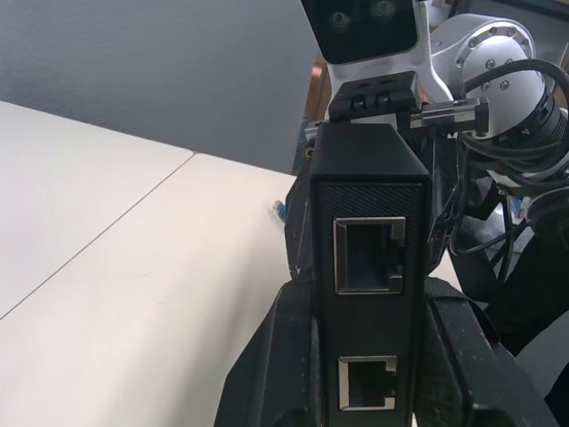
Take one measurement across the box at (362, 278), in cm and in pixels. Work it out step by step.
Real size ≈ 2.0 cm
Endpoints: (313, 277), (422, 281)
Size in the image = √((422 − 313)² + (281 − 277)²) = 109 px
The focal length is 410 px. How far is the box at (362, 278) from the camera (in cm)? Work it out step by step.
Depth = focal length × real size ÷ size in the image = 410 × 2.0 ÷ 109 = 7.5 cm
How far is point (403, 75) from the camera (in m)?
0.167
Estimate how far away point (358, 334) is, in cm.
7.7
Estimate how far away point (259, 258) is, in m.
0.430
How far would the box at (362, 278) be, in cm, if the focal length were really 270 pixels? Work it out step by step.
Depth = focal length × real size ÷ size in the image = 270 × 2.0 ÷ 109 = 5.0 cm
